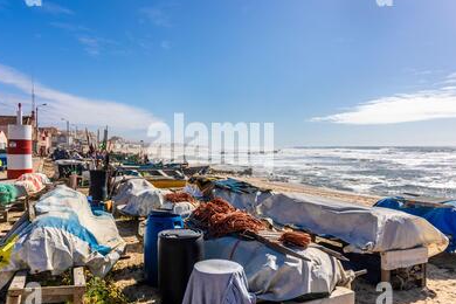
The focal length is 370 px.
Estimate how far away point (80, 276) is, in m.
4.848
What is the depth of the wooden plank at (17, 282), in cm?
451.6
